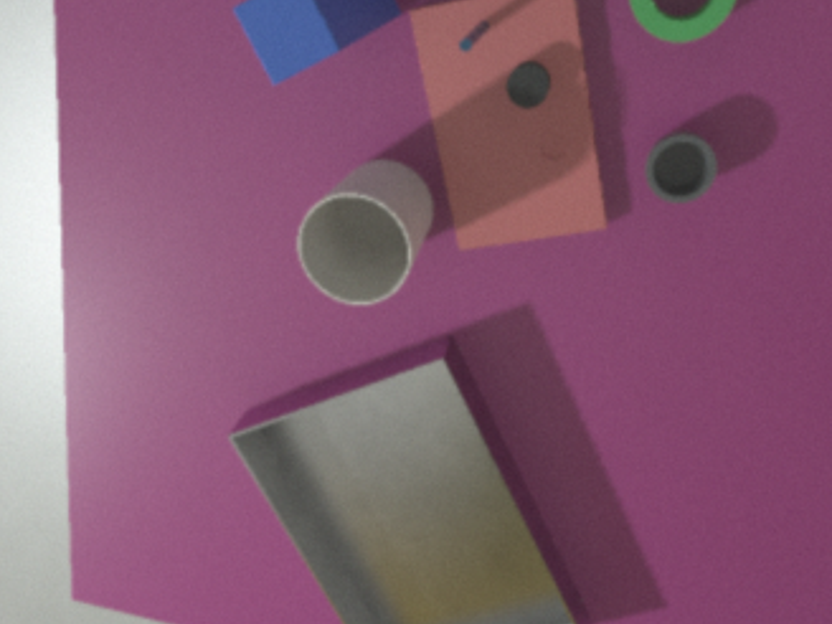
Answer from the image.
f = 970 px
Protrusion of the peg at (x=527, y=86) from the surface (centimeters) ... 1.2 centimeters
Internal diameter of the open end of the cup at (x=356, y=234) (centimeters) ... 5.7 centimeters
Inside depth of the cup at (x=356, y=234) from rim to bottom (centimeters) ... 7.2 centimeters
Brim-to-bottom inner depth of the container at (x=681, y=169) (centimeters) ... 1.6 centimeters
